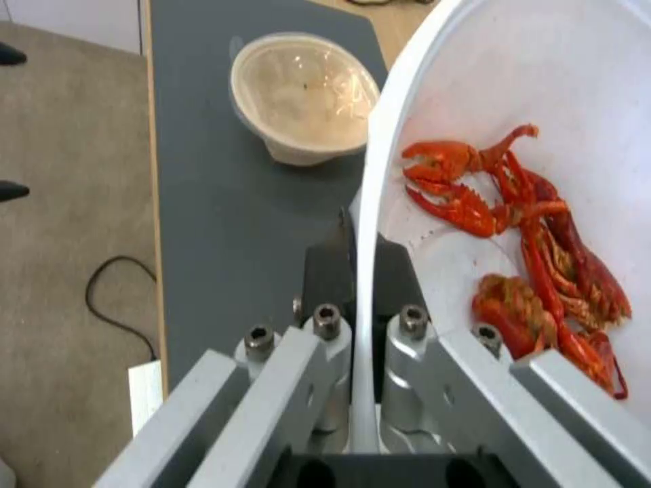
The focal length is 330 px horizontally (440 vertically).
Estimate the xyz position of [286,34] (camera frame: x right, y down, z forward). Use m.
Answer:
(-0.053, -0.208, 0.435)

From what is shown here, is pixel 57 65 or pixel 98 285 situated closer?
pixel 98 285

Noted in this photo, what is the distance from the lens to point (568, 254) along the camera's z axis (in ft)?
0.641

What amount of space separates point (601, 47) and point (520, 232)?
7.9 cm

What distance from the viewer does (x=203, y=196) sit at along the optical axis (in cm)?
38.5

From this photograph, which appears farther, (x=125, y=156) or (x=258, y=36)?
(x=125, y=156)

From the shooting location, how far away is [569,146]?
0.190 meters

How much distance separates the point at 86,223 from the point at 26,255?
16.4 cm

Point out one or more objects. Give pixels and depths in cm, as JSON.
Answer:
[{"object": "pulp bowl", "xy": [305, 95], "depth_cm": 46.5}, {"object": "mat", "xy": [224, 202], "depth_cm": 39.1}]

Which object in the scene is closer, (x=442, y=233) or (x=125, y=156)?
(x=442, y=233)

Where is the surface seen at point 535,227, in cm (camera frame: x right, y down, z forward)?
(12.4, -0.7, 19.4)

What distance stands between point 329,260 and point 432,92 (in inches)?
3.32

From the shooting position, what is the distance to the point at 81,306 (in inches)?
38.71

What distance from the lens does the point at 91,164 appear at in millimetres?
1141

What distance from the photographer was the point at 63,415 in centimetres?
88.3

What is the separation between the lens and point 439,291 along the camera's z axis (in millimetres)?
184

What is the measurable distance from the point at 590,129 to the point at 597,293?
0.232 feet

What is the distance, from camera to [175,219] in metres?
0.362
